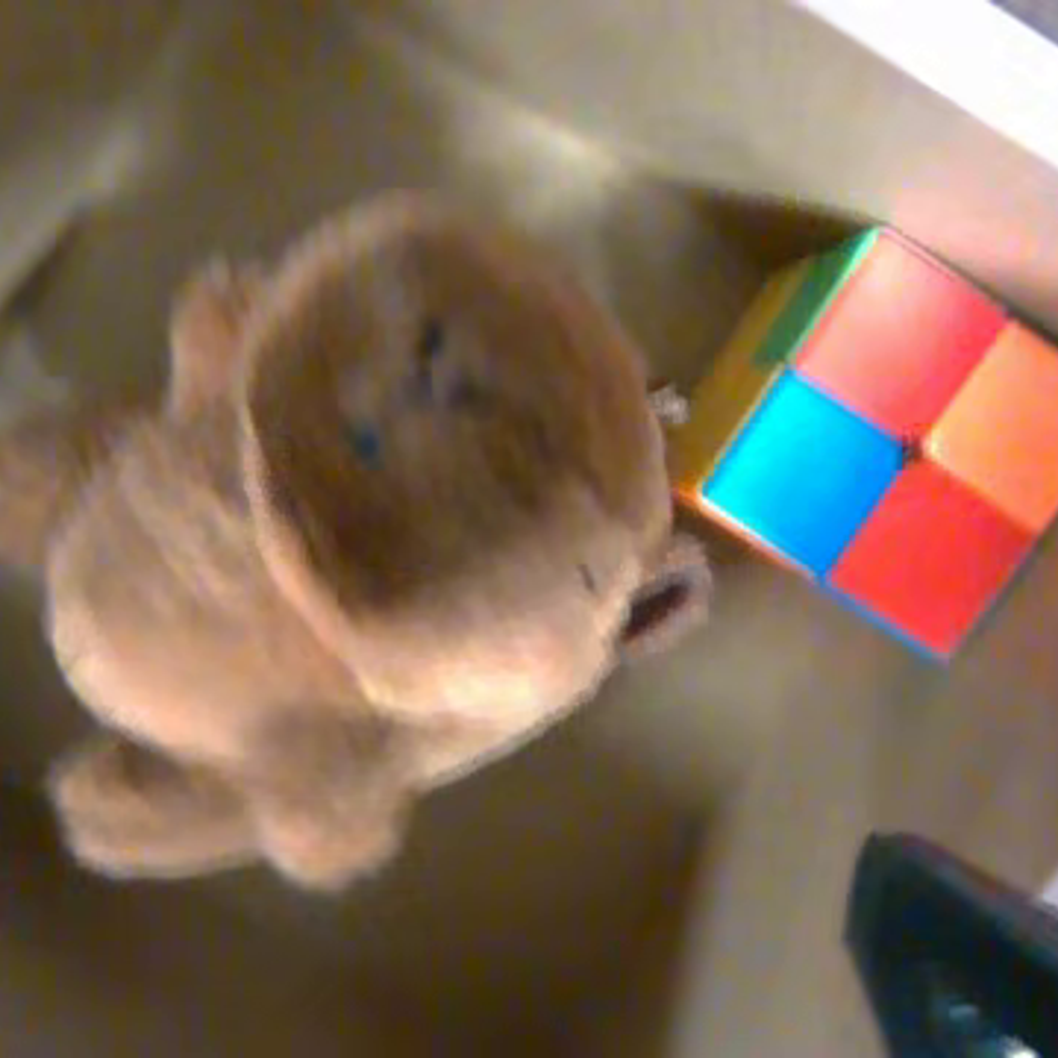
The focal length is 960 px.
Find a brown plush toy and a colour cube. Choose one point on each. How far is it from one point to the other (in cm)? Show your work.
Brown plush toy: pixel (357, 548), depth ≈ 12.7 cm
Colour cube: pixel (897, 430), depth ≈ 14.9 cm
Difference in the image plane ≈ 8.5 cm
Depth difference = 14.9 - 12.7 = 2.2 cm
Straight-line distance = √(difference in the image plane² + depth difference²) = √(8.5² + 2.2²) = 8.8 cm
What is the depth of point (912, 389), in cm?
14.8
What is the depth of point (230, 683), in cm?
13.8
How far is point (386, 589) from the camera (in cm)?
12.6
